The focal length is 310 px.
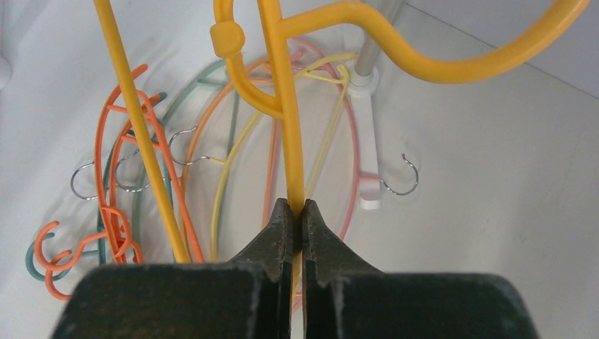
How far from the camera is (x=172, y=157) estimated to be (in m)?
0.398

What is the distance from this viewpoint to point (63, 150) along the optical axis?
41.5cm

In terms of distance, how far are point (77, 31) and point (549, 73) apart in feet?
2.391

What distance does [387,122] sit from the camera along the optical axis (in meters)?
0.441

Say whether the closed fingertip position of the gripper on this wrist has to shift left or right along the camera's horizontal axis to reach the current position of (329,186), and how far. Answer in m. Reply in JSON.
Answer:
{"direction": "right", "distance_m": 0.039}

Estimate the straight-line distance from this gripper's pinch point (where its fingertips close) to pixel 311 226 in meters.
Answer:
0.044

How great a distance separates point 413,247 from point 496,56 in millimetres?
363

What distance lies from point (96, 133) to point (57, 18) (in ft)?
0.711

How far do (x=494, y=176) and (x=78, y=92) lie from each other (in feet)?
1.995

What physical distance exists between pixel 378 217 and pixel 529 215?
21.7 cm

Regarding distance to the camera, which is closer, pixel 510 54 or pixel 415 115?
pixel 510 54

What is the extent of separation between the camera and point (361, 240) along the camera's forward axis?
40.9cm

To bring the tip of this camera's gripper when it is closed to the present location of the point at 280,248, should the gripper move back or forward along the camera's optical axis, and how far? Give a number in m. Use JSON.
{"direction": "back", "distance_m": 0.063}

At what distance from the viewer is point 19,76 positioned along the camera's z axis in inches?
17.01

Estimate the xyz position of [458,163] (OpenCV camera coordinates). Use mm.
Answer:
(224, -9, 435)

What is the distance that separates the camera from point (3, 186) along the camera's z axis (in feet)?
1.320

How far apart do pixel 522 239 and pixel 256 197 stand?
37.3cm

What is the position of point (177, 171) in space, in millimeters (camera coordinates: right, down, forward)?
(-170, 3, 415)

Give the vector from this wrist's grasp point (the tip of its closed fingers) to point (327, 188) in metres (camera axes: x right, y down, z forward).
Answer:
(0.036, 0.009, 0.271)

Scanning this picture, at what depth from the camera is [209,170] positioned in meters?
0.418

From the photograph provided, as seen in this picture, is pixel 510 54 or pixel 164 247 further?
pixel 164 247

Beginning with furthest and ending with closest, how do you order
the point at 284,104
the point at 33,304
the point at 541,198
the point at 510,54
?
the point at 541,198 → the point at 33,304 → the point at 284,104 → the point at 510,54

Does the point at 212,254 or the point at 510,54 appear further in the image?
the point at 212,254

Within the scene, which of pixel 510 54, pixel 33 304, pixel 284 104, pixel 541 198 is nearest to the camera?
pixel 510 54

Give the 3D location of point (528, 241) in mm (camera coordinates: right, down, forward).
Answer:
(316, 100, 420)

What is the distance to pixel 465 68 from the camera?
91 millimetres

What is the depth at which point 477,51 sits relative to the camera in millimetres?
469
